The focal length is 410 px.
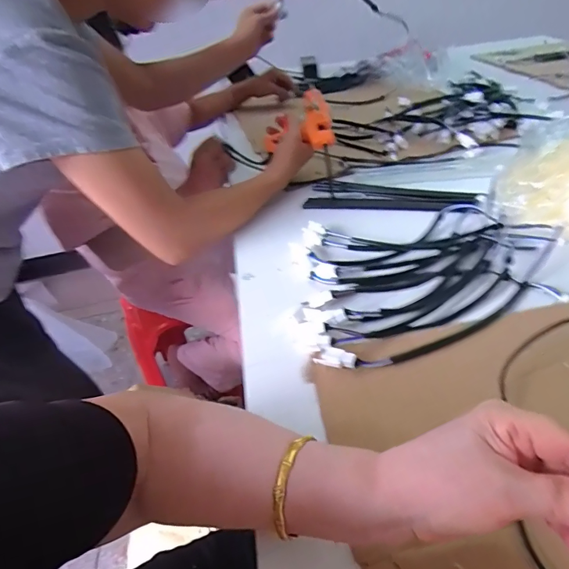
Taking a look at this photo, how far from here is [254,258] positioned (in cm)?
56.0

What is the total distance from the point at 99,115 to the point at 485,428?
0.48 meters

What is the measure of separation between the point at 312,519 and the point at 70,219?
79.6 centimetres

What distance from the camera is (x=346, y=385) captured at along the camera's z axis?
1.214 ft

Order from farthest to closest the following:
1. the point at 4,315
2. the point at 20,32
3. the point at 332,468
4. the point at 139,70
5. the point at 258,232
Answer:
the point at 139,70
the point at 4,315
the point at 258,232
the point at 20,32
the point at 332,468

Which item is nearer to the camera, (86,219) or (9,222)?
(9,222)

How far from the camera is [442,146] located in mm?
801

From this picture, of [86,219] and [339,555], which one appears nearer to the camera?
[339,555]

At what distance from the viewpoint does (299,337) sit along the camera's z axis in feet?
1.36

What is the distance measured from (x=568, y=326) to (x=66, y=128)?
54.9cm

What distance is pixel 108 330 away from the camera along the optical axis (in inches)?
75.48

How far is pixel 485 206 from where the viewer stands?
0.56 m

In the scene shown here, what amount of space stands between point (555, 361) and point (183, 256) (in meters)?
0.46

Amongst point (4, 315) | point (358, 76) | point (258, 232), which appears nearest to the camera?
point (258, 232)

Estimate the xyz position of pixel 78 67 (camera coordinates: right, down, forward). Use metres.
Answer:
(-0.207, -0.219, 0.472)

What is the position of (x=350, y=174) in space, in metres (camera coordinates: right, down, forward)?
(0.120, -0.189, 0.727)

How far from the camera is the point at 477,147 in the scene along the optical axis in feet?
2.47

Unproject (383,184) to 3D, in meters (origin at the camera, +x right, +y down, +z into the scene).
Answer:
(0.172, -0.167, 0.698)

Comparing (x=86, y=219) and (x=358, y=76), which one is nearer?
(x=86, y=219)

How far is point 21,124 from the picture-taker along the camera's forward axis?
0.47 metres

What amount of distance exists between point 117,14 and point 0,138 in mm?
299

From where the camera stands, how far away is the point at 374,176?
2.354 feet

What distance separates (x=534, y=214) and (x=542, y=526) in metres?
0.43
